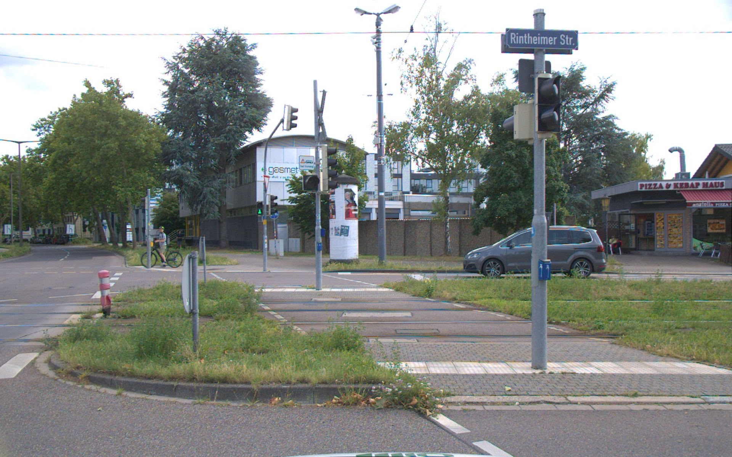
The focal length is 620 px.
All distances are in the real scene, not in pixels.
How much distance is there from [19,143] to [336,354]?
69.5 metres

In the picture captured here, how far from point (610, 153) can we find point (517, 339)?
178ft

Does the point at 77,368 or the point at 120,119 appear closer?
the point at 77,368

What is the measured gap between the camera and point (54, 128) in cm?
6617

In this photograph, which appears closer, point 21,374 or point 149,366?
point 149,366

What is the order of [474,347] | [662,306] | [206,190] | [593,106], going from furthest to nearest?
[593,106], [206,190], [662,306], [474,347]

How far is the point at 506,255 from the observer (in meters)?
20.8

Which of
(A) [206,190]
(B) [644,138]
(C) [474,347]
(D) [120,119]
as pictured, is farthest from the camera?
(B) [644,138]

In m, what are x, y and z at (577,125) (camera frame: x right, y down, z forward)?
(19.70, -9.06, 59.04)

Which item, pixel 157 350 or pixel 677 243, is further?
pixel 677 243

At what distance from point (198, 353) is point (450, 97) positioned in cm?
3028

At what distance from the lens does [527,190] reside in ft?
103

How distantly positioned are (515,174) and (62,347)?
2594 cm

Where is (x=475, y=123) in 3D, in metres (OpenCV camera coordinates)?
(5.74, -5.34, 34.03)

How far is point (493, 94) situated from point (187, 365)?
30.8 meters

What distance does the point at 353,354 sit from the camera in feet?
21.9

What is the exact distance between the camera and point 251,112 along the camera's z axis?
50362mm

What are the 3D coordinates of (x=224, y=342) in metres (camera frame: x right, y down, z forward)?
(-1.84, 1.40, 7.67)

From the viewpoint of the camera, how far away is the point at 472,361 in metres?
6.83

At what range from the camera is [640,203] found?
117 ft

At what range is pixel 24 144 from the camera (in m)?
65.2

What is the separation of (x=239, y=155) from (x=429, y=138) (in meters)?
26.1

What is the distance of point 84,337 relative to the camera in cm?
809
